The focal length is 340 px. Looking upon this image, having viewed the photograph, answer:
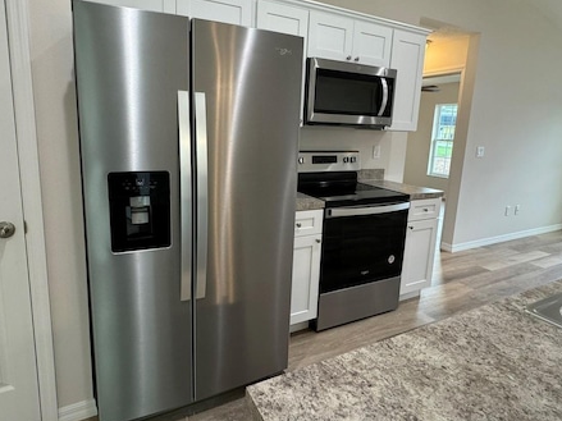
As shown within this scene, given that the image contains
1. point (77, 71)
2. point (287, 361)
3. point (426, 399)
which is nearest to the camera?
point (426, 399)

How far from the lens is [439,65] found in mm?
4295

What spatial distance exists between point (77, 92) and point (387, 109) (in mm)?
2162

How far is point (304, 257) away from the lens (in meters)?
2.23

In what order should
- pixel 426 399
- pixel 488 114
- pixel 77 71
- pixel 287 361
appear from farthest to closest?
pixel 488 114 > pixel 287 361 > pixel 77 71 > pixel 426 399

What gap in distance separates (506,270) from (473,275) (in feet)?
1.57

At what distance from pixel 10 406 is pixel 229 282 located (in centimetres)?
111

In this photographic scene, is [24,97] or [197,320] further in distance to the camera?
[197,320]

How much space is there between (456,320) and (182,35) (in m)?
1.37

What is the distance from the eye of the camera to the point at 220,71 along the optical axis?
54.4 inches

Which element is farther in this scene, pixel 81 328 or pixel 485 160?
pixel 485 160

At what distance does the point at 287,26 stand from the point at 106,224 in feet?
5.52

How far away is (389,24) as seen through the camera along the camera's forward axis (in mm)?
2598

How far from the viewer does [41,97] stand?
1295 millimetres

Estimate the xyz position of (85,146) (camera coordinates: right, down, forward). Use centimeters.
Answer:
(-76, -25, 123)

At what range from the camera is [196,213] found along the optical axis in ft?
4.82

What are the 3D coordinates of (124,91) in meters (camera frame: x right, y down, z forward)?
(-0.61, -0.46, 1.24)

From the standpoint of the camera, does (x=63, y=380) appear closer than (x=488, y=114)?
Yes

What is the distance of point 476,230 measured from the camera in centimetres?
443

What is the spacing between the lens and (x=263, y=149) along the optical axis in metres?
1.58

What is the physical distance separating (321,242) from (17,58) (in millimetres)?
1857

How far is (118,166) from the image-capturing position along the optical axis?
4.25 ft

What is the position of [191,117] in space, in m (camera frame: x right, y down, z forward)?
(-0.38, -0.40, 1.37)
